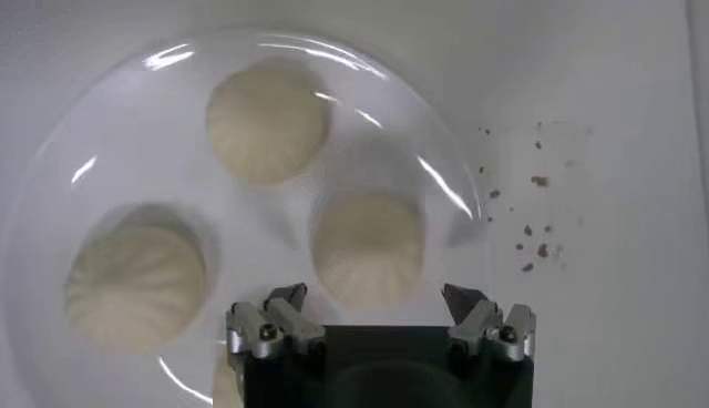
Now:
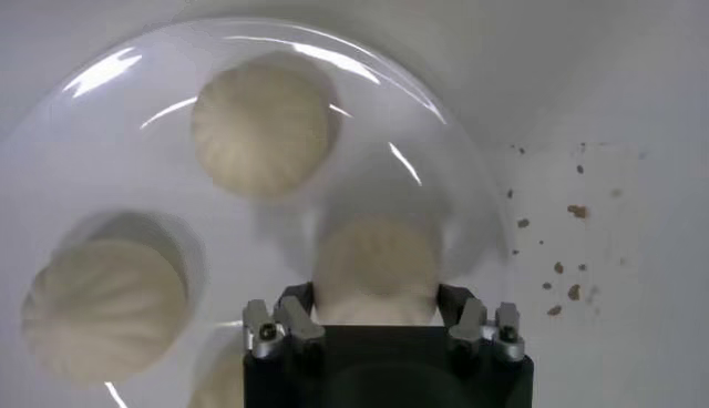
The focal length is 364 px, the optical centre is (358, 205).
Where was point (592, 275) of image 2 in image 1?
[556, 235]
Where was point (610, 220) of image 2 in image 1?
[568, 187]
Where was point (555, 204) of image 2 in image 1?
[520, 176]
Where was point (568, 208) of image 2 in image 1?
[532, 179]
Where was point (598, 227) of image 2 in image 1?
[558, 194]
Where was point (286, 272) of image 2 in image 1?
[290, 247]
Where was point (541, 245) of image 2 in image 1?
[511, 212]
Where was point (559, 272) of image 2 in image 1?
[529, 234]
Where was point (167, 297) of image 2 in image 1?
[191, 273]
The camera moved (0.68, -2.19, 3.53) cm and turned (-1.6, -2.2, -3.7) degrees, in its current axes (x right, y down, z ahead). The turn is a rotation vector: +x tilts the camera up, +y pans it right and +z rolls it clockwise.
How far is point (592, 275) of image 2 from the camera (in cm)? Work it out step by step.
Match in image 1: (556, 235)
Lens distortion: small
Corrected for the turn = (556, 235) rotated by (1.6, 2.2, 3.7) degrees = (572, 239)
Disparity in y = 239 - 275 = -36 px
Pixels from centre = 239 - 205 = 34 px
Depth = (focal length · move down - pixels from centre · move ahead) / disparity = (364 · (-2.19) - 34 · 3.53) / (-36) = (-797.16 - 120.02) / (-36) = -917.18 / (-36) = 25.5 cm
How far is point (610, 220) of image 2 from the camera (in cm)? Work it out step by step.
Match in image 1: (568, 187)
Lens distortion: small
Corrected for the turn = (568, 187) rotated by (1.6, 2.2, 3.7) degrees = (588, 191)
Disparity in y = 191 - 220 = -29 px
Pixels from centre = 191 - 205 = -14 px
Depth = (focal length · move down - pixels from centre · move ahead) / disparity = (364 · (-2.19) - (-14) · 3.53) / (-29) = (-797.16 - (-49.42)) / (-29) = -747.74 / (-29) = 25.8 cm
